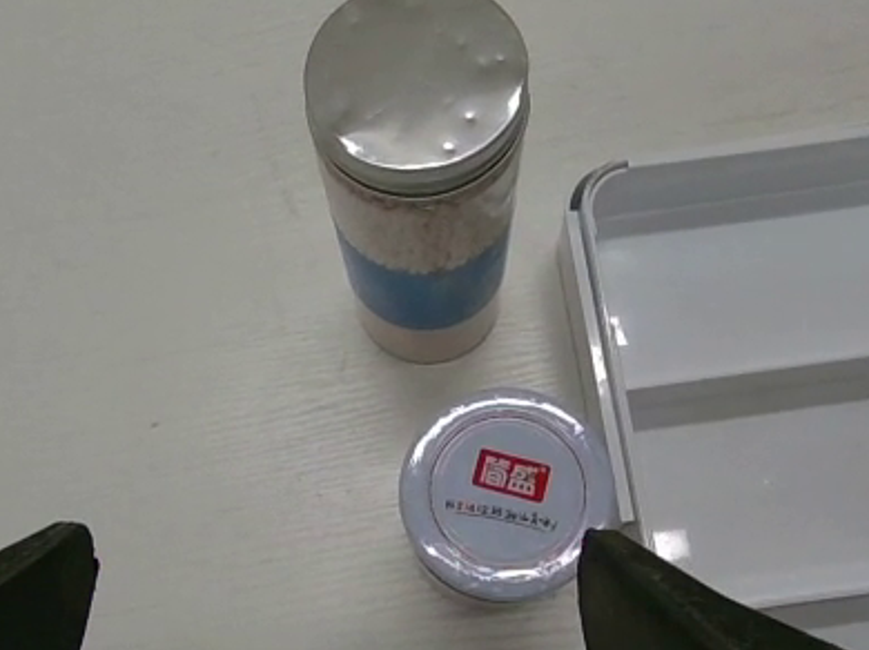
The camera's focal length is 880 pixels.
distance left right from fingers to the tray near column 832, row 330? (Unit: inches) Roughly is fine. Close to 7 in to the right.
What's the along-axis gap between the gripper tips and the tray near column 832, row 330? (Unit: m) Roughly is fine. Roughly 0.17 m.
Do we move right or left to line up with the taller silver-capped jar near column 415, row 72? Hmm, right.
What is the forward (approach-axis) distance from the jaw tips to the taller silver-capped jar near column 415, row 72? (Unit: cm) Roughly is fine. Still 13 cm.
